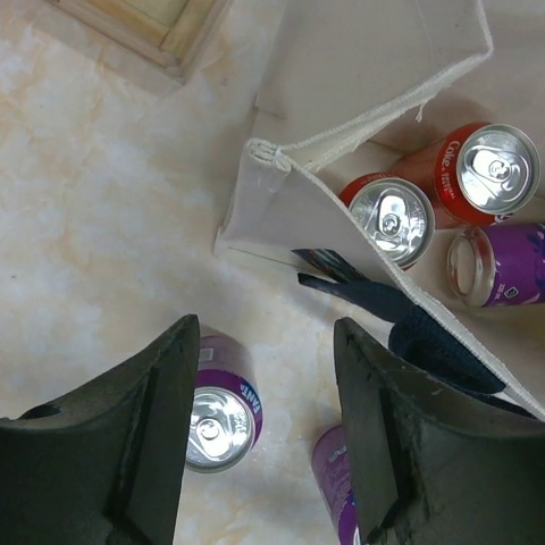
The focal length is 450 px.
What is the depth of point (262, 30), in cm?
36.0
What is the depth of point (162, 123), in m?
0.358
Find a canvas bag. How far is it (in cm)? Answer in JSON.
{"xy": [388, 73], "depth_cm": 17.2}
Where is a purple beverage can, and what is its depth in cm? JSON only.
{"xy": [525, 263], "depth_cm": 32.0}
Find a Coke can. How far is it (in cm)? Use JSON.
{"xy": [477, 175], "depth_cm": 26.2}
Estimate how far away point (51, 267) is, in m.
0.357
